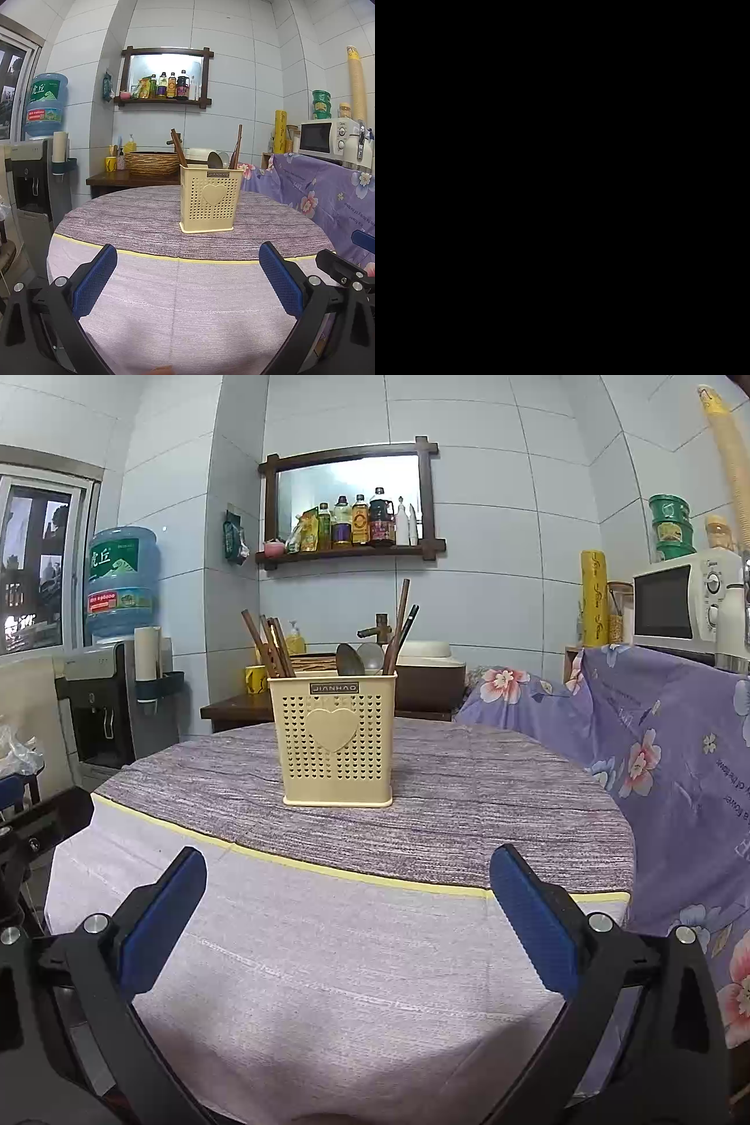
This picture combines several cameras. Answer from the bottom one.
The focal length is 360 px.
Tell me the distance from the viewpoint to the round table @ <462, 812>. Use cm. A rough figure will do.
approx. 40 centimeters
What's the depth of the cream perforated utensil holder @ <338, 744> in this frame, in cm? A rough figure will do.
approx. 39 centimeters
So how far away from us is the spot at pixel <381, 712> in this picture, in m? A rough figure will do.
approx. 0.38 meters
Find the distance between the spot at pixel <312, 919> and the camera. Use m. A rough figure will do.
approx. 0.24 meters
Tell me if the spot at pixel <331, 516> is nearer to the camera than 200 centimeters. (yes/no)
yes
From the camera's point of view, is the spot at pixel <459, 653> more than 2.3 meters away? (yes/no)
no
